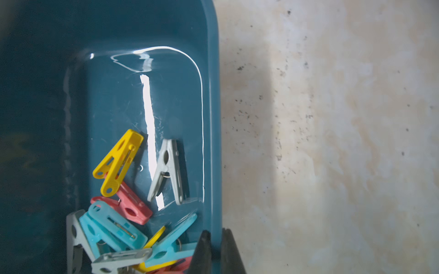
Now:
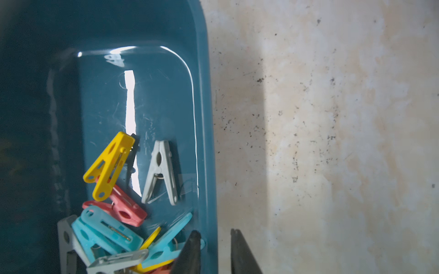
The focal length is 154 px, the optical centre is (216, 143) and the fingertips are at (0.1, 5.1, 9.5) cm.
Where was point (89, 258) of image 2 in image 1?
[95, 253]
